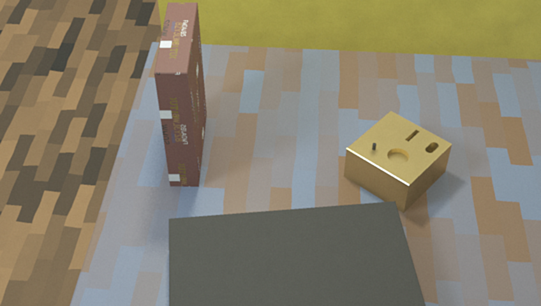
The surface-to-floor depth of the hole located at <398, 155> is 6 millimetres.
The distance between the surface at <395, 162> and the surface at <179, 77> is 242 millimetres.
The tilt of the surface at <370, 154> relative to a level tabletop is 0°.
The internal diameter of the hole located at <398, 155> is 23 millimetres.
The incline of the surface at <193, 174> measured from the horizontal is 90°.
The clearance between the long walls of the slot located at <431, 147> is 9 millimetres.
